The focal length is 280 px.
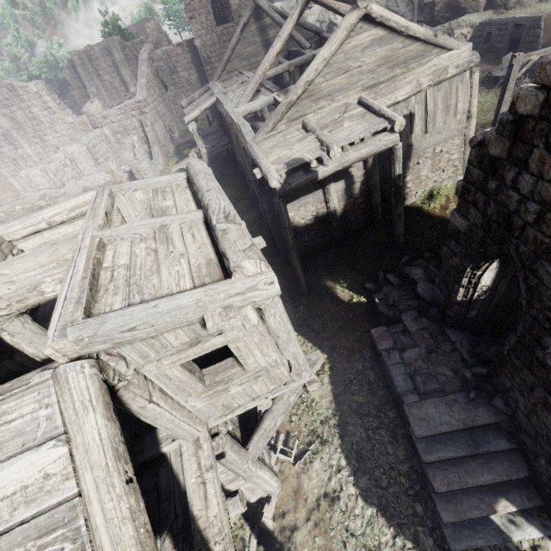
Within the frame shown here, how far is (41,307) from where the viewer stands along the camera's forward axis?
29.8 feet

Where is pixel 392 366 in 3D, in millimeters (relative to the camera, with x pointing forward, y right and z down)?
(8578, 3632, 2828)

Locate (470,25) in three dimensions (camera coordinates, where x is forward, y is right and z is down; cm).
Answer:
(2486, 1760, -2257)

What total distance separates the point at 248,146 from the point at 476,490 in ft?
40.3

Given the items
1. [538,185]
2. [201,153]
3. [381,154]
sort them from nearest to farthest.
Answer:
[538,185], [381,154], [201,153]

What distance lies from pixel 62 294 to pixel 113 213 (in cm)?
263

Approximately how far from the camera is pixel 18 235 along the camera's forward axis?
6.04 m

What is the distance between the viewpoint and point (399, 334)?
30.8 ft

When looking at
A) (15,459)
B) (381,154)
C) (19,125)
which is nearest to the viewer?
(15,459)

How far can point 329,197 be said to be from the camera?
1208 centimetres

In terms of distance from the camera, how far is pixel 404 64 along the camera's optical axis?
10055 mm

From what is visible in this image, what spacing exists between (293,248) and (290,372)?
21.0ft

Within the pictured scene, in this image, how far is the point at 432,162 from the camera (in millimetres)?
12875

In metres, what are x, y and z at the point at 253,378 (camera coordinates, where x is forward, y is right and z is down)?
(4.61, -0.37, 1.72)

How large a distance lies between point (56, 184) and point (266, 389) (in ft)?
79.0

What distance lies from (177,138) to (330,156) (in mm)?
27071

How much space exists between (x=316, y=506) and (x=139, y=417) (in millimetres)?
6950

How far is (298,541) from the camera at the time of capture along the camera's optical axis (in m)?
7.61

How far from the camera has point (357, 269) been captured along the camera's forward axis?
12602 mm

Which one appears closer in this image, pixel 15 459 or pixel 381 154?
pixel 15 459

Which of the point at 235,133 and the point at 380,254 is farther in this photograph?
the point at 235,133

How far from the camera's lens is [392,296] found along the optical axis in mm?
10914

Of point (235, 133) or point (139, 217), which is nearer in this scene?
point (139, 217)
